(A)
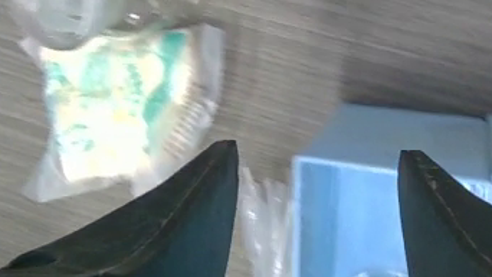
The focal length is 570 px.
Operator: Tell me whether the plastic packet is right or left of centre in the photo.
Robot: left
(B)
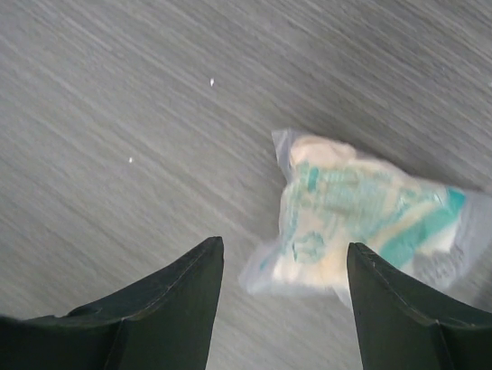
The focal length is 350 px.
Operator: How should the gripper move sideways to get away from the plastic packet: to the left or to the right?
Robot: left
